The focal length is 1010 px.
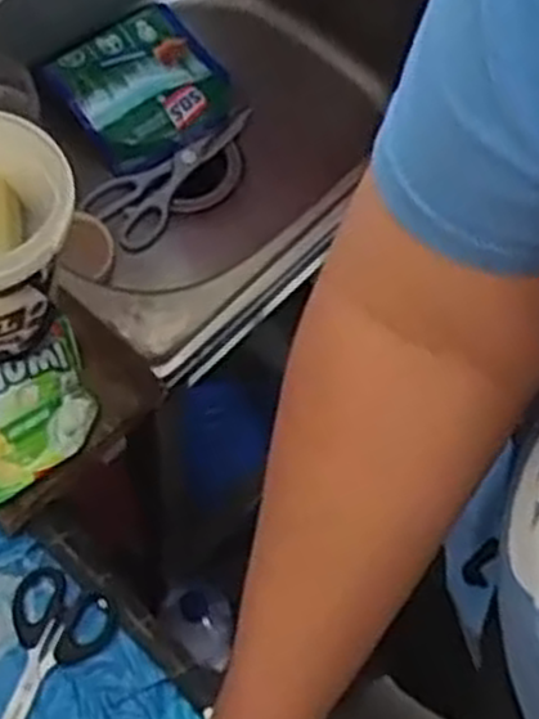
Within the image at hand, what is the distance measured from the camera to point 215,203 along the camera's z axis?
38.53 inches

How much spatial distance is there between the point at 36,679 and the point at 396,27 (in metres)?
0.694

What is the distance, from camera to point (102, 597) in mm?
632

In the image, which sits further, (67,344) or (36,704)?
(67,344)

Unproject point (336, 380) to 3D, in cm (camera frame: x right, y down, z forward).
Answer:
(2.4, 0.8, 38.6)

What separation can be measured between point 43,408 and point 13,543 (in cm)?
9.0

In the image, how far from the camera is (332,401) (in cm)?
38.8

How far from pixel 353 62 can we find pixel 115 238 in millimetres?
291

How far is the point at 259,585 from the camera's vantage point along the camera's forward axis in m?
0.414

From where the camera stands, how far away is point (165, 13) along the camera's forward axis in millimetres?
1032

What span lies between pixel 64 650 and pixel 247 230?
48.4 cm

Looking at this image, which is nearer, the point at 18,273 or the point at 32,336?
the point at 18,273

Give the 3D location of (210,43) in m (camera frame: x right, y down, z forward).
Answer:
(-0.063, -0.321, 1.042)

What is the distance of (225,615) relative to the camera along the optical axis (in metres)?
1.131

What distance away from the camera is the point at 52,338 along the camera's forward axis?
0.696 m

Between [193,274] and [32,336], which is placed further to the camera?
[193,274]

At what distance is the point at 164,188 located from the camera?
0.966 m

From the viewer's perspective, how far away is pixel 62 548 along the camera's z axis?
25.30 inches

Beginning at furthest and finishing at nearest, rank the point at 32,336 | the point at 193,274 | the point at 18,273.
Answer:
the point at 193,274 → the point at 32,336 → the point at 18,273

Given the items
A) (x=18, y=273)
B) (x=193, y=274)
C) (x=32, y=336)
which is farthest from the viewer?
(x=193, y=274)

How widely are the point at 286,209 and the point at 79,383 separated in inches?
15.38

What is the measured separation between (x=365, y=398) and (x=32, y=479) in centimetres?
32.4

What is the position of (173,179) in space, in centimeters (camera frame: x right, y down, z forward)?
(-9.4, -17.2, 97.0)
